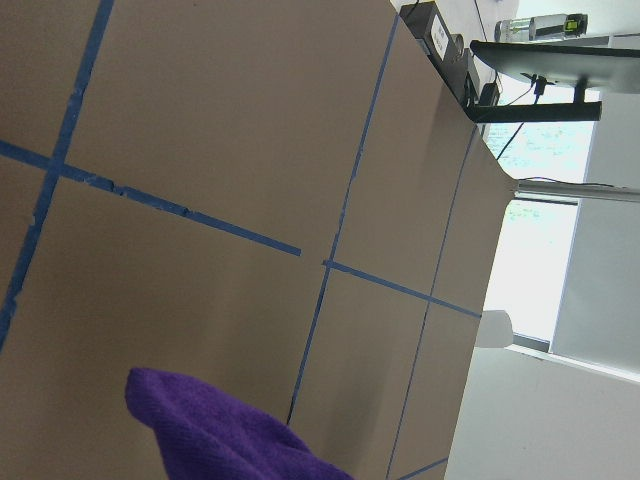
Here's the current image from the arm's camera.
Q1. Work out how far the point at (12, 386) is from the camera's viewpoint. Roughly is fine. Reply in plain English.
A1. From the lens, the point at (12, 386) is about 36 centimeters away.

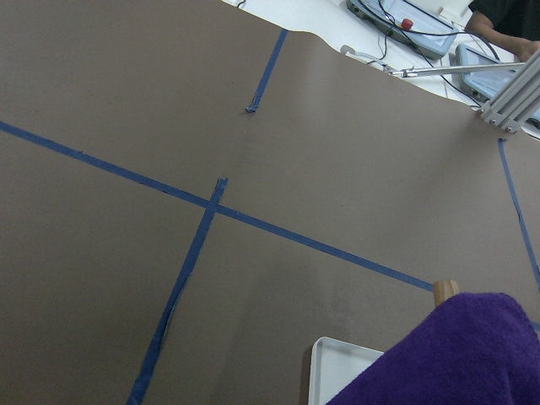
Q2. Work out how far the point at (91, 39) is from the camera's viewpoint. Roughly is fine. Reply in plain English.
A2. From the lens, the point at (91, 39) is about 48 centimeters away.

